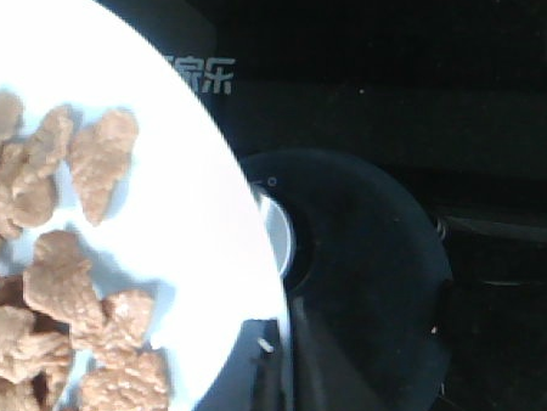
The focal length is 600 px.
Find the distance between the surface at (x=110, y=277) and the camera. 13.4 cm
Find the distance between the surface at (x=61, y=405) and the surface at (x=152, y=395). 2.5 cm
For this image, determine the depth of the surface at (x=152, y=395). 12.8 cm
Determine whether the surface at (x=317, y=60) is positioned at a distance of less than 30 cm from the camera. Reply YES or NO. YES
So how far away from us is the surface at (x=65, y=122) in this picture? 13.1 cm
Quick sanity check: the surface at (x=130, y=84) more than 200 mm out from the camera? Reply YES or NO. NO
